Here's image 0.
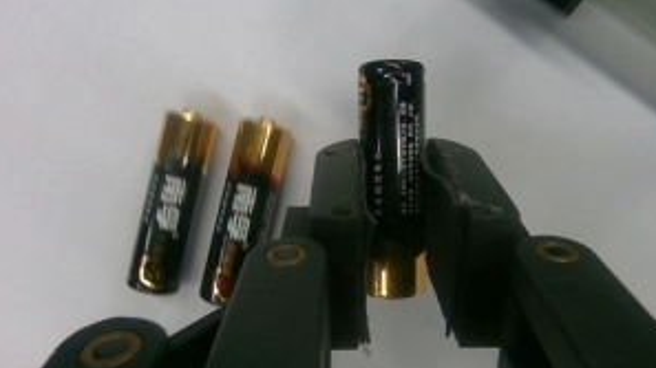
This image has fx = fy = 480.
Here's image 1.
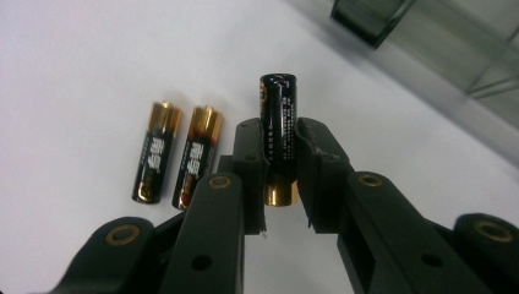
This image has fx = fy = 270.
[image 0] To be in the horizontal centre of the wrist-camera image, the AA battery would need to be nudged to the right.
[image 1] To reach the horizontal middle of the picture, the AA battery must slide right.
